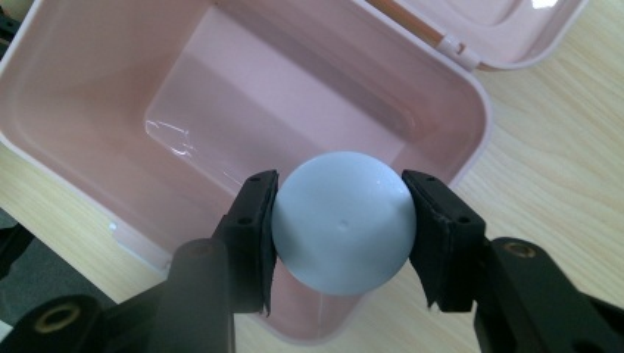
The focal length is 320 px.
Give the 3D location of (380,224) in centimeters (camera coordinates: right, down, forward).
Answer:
(1.9, 1.3, 8.6)

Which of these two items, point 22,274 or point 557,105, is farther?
point 22,274

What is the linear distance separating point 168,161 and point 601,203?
376 mm

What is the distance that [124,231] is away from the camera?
0.165m

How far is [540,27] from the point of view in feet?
0.843

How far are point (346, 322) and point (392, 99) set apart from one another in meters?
0.176

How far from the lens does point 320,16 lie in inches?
7.80

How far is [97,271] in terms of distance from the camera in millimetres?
310

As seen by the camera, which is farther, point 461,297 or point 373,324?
point 373,324

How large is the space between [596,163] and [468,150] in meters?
0.198

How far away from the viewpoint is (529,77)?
0.263 m

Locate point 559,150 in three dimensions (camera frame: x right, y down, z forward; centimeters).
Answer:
(21.0, -2.1, 26.8)

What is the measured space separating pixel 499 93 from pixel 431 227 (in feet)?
0.786

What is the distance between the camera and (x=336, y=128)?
276 millimetres

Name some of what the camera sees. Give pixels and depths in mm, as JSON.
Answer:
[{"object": "pale blue ball", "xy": [342, 219], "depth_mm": 86}]

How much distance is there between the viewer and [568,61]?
0.259m

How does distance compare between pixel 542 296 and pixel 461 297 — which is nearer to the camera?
pixel 542 296

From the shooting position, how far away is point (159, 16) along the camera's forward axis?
230 millimetres
